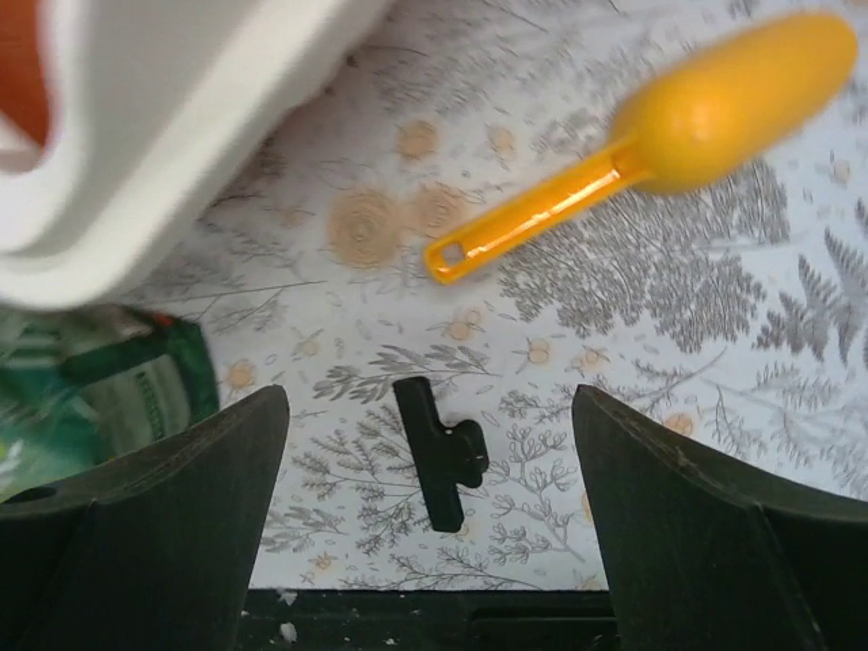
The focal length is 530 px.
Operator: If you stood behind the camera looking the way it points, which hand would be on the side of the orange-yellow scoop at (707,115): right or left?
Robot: right
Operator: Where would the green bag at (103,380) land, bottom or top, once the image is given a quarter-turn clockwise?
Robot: top
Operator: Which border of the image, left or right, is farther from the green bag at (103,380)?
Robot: right
